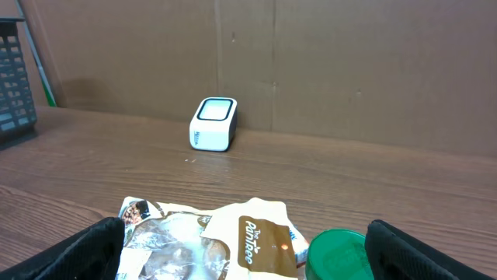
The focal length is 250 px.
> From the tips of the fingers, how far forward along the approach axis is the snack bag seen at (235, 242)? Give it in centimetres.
That'd be 13.2 centimetres.
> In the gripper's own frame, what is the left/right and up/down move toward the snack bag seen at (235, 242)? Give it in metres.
It's 0.012 metres to the left and 0.146 metres down in the gripper's frame.
